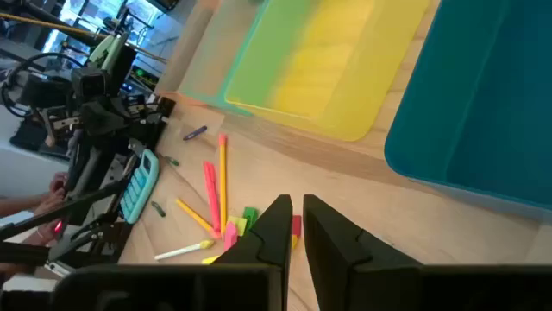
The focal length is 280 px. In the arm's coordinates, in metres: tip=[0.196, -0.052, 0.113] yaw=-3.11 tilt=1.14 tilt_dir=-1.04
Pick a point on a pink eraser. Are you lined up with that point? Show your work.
Pink eraser: pixel (230, 236)
Going straight down, the gripper lands at: (434, 257)
Gap right in the picture ~ -0.214 m
Gap up in the picture ~ 0.057 m
Picture right, in the arm's axes = (cos(yaw), sin(yaw)) = (cos(-3.11), sin(-3.11)) = (-1.000, -0.032)
Picture up, in the arm's axes = (-sin(yaw), cos(yaw)) = (0.032, -1.000)
Move = gap right * picture right + gap up * picture up = -0.214 * (-1.000, -0.032) + 0.057 * (0.032, -1.000) = (0.216, -0.050) m
Goal = tip + move = (0.196, -0.052) + (0.216, -0.050) = (0.412, -0.102) m
Length of the move = sqrt(0.216**2 + (-0.050)**2) = 0.222 m
Lined up (within 0.02 m)? 0.222 >= 0.02, so no
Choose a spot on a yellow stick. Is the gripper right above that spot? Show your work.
Yellow stick: pixel (222, 138)
Going straight down, the gripper lands at: (434, 257)
Gap right in the picture ~ -0.256 m
Gap up in the picture ~ 0.222 m
Picture right, in the arm's axes = (cos(yaw), sin(yaw)) = (cos(-3.11), sin(-3.11)) = (-1.000, -0.032)
Picture up, in the arm's axes = (-sin(yaw), cos(yaw)) = (0.032, -1.000)
Move = gap right * picture right + gap up * picture up = -0.256 * (-1.000, -0.032) + 0.222 * (0.032, -1.000) = (0.263, -0.214) m
Goal = tip + move = (0.196, -0.052) + (0.263, -0.214) = (0.459, -0.266) m
Length of the move = sqrt(0.263**2 + (-0.214)**2) = 0.339 m
Lined up (within 0.02 m)? 0.339 >= 0.02, so no
